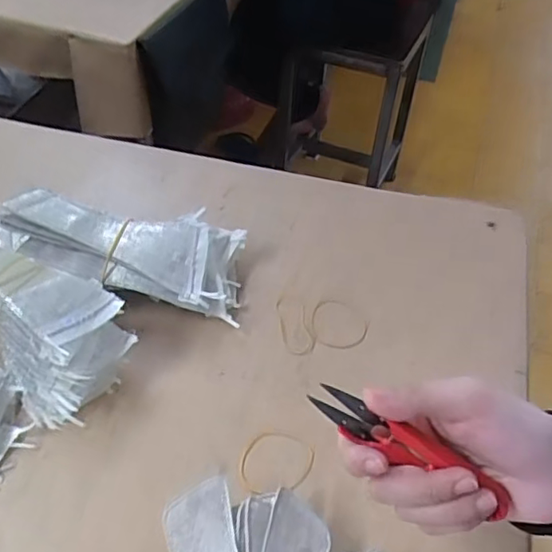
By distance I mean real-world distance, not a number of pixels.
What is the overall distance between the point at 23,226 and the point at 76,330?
0.365ft

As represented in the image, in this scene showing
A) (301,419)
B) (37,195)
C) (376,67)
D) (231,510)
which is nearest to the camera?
(231,510)

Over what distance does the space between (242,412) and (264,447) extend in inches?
1.28

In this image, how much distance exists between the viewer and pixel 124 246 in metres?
0.463

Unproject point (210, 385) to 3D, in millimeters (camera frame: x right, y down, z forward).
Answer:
(-49, 83, 440)

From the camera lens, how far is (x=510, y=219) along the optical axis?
1.786 ft

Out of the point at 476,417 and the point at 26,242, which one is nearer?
the point at 476,417

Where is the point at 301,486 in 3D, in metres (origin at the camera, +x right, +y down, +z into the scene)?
(0.017, 0.140, 0.384)

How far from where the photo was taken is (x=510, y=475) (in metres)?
0.298

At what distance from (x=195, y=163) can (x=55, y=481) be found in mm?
346

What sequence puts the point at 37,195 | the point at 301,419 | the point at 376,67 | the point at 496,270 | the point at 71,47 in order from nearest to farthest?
the point at 301,419 < the point at 37,195 < the point at 496,270 < the point at 71,47 < the point at 376,67

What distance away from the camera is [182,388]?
1.438 feet

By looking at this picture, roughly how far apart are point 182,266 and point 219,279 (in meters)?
0.036

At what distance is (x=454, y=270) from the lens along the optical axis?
20.56 inches

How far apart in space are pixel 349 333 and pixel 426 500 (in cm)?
20.0

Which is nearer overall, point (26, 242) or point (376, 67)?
point (26, 242)

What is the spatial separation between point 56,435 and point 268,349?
0.166m

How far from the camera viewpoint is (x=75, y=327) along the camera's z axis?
0.395 m

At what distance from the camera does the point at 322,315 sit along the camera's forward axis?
48.5cm

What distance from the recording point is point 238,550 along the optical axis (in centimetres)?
32.5

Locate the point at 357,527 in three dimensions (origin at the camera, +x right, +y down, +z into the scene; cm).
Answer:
(5.2, 16.1, 37.0)

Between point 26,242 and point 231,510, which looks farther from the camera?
point 26,242

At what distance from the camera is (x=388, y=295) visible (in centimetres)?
50.5
